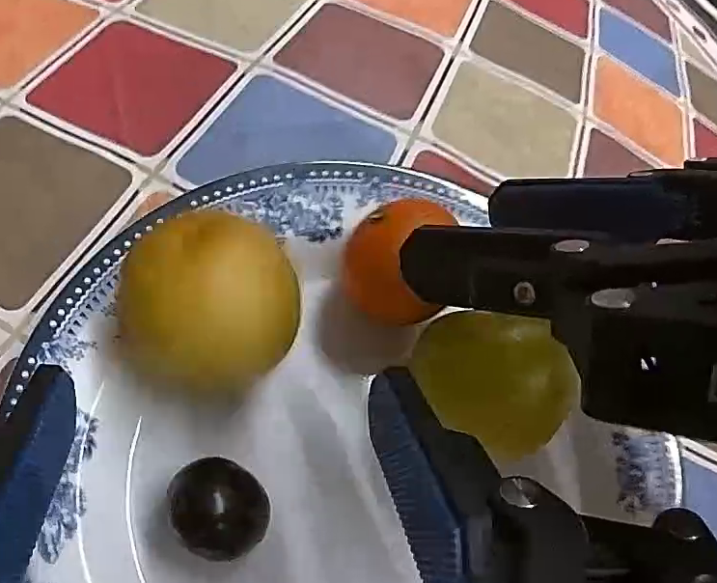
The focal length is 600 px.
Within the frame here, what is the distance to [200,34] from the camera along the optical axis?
0.795ft

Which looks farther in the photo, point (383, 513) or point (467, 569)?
point (383, 513)

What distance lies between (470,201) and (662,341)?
146 millimetres

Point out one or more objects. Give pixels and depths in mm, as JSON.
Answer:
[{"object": "dark plum", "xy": [217, 508], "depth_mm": 133}, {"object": "yellow fruit", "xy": [207, 300], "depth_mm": 143}, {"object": "green fruit", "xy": [495, 377], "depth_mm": 147}, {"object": "checked tablecloth", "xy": [75, 73], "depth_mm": 214}, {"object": "blue-and-white plate", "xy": [75, 498], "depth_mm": 136}]

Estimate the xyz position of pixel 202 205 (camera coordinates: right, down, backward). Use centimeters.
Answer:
(-5.0, -2.7, -18.3)

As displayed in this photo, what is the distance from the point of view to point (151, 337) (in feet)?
0.474

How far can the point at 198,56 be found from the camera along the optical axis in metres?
0.236

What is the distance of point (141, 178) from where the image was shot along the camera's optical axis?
0.651 feet

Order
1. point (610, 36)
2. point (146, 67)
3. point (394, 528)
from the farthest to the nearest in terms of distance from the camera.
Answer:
point (610, 36)
point (146, 67)
point (394, 528)

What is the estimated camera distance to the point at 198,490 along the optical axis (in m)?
0.133

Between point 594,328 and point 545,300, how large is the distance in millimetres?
29

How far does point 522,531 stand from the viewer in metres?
0.080

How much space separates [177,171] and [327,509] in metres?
0.127

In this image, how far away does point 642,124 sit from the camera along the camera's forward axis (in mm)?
299

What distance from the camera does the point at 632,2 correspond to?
38.8 cm

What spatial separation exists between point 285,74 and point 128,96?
2.68 inches

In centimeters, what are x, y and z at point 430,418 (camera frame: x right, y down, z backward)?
(1.4, 2.3, -10.8)

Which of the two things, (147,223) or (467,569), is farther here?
(147,223)
